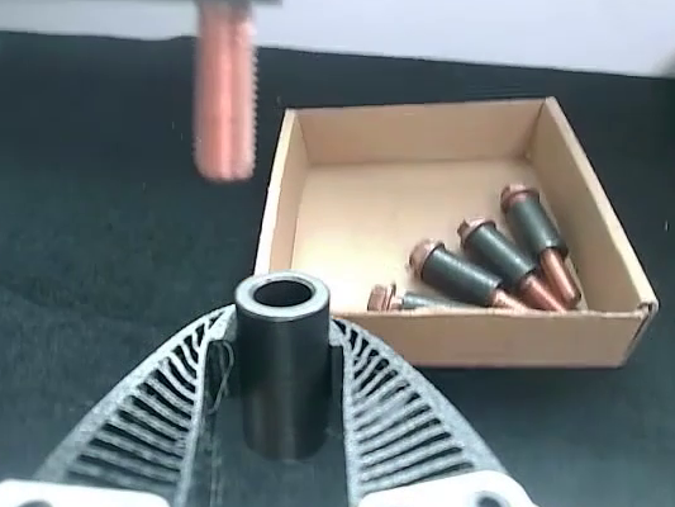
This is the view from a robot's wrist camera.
Measure longest side of the sleeve. [cm]
I'd put the sleeve at 4.0 centimetres.
Where along the depth axis is the sleeve, counting from the camera? [cm]
Looks like 11.5 centimetres.
Can I get the width of the sleeve? [cm]
Around 2.0 centimetres, I'd say.
How far is the open box from me, looking through this camera? [cm]
Estimated at 24.8 centimetres.
